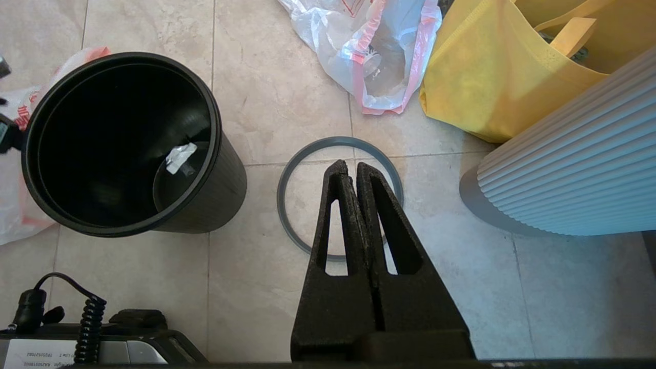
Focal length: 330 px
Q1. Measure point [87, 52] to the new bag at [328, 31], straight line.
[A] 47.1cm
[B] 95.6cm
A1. [A]

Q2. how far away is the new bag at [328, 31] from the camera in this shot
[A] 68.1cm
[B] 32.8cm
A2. [A]

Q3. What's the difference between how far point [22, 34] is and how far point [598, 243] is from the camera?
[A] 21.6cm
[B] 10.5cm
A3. [B]

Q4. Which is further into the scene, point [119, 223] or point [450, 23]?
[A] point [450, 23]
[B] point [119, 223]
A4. [A]

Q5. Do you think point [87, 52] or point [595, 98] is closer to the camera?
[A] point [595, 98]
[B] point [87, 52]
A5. [A]

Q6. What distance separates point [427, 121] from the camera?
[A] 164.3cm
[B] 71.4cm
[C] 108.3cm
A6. [B]

